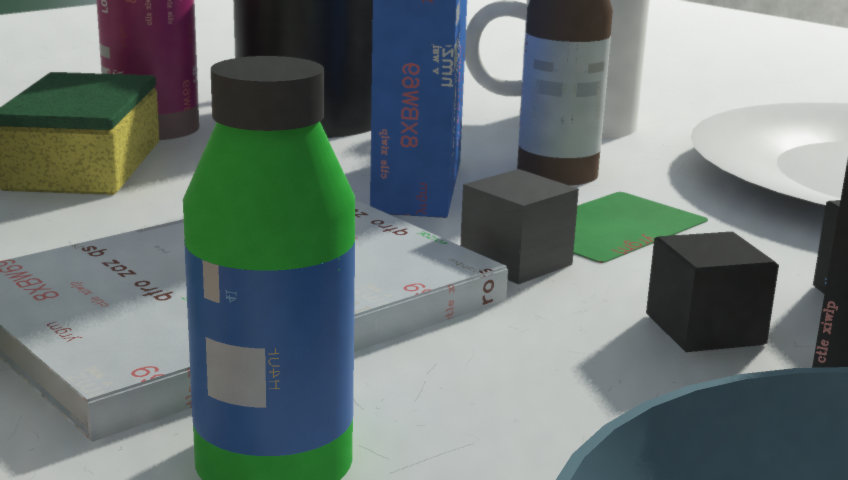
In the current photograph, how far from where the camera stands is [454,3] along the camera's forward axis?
0.518 meters

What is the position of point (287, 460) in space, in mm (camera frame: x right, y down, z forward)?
(-38, 62, 328)

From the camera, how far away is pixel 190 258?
31.7 centimetres

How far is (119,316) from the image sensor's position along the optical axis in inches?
16.11

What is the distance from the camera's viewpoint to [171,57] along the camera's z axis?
0.648 metres

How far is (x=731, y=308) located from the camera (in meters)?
0.426

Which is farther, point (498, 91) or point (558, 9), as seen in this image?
point (498, 91)

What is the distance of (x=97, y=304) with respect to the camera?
1.372 feet

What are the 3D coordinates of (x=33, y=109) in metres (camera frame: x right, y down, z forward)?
(-0.190, -0.063, 0.567)

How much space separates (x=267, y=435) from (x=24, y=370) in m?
0.119

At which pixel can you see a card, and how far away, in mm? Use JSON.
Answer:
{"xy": [625, 225], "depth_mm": 552}

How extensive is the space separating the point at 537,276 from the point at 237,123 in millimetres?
217

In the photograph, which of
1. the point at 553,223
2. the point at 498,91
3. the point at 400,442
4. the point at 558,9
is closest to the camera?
the point at 400,442

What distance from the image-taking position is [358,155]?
64.6cm

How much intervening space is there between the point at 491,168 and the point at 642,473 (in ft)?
1.172

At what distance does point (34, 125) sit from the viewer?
1.830 feet

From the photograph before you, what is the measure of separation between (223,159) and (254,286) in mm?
34

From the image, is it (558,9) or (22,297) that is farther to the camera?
(558,9)

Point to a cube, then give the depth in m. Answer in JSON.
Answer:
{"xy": [711, 290], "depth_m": 0.421}
